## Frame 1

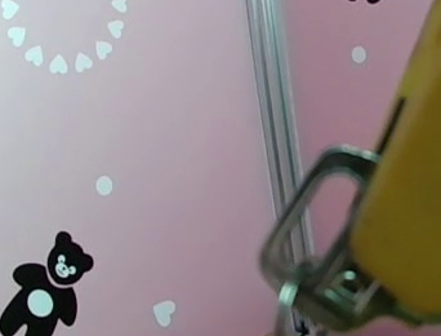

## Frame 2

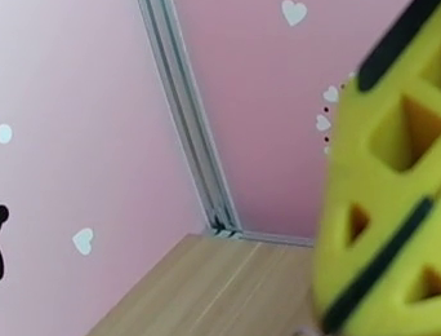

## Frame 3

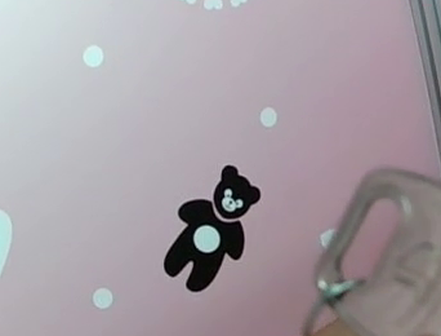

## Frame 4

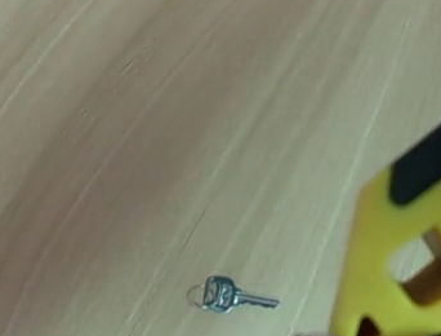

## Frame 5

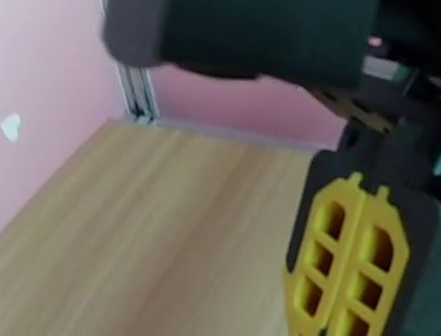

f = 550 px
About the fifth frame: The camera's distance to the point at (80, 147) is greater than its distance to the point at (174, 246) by twenty centimetres.
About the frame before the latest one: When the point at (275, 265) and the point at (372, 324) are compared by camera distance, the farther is the point at (275, 265).
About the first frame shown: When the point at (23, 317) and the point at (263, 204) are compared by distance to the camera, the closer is the point at (23, 317).
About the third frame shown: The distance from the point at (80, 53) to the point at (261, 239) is thirty-one centimetres.
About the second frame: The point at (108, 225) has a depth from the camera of seventy-five centimetres.
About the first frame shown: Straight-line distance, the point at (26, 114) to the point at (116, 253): twenty centimetres.
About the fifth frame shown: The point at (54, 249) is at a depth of sixty-five centimetres.
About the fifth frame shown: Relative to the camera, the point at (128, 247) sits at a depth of sixty-three centimetres.
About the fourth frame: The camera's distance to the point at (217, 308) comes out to thirty-seven centimetres.
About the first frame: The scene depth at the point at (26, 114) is fifty-nine centimetres.
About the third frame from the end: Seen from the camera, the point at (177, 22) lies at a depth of sixty centimetres.
